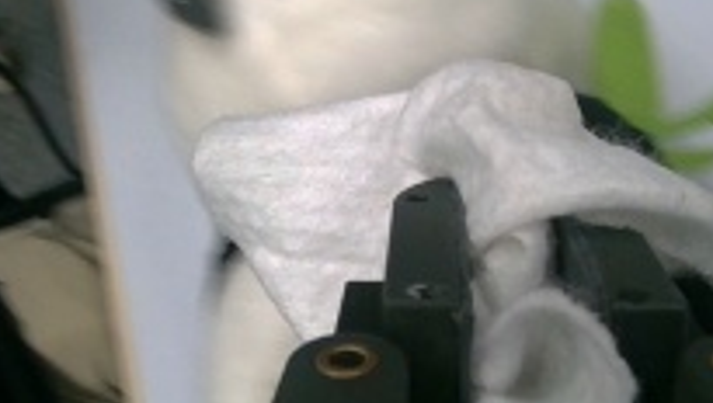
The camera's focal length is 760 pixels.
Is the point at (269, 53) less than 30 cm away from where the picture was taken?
Yes
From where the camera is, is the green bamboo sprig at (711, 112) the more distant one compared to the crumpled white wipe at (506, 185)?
Yes
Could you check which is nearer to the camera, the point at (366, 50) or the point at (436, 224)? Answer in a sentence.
Weighing the point at (366, 50) against the point at (436, 224) for camera distance, the nearer is the point at (436, 224).
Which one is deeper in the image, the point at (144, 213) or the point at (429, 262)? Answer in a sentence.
Between the point at (429, 262) and the point at (144, 213), the greater distance from the camera belongs to the point at (144, 213).
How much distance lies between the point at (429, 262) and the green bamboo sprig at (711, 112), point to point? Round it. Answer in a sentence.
distance from the point at (429, 262) to the green bamboo sprig at (711, 112) is roughly 23 cm
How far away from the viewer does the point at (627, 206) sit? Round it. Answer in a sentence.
Looking through the camera, the point at (627, 206) is about 9 cm away.
